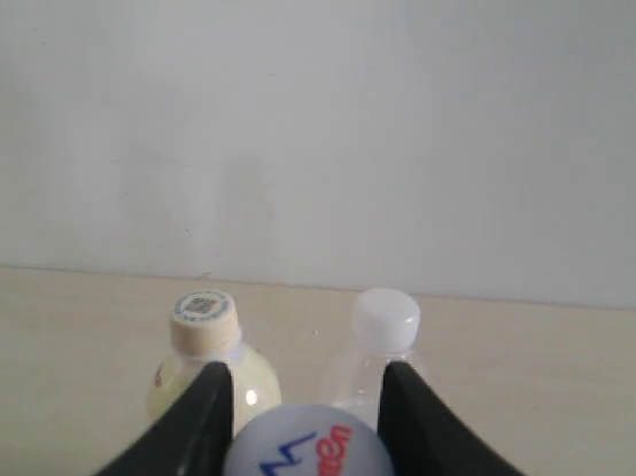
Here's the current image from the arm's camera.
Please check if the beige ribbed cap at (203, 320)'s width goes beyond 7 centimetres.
no
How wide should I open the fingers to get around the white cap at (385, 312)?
Probably around 3.1 centimetres.
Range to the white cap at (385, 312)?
It's 26.3 centimetres away.
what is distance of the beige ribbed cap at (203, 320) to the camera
24.0 centimetres from the camera.
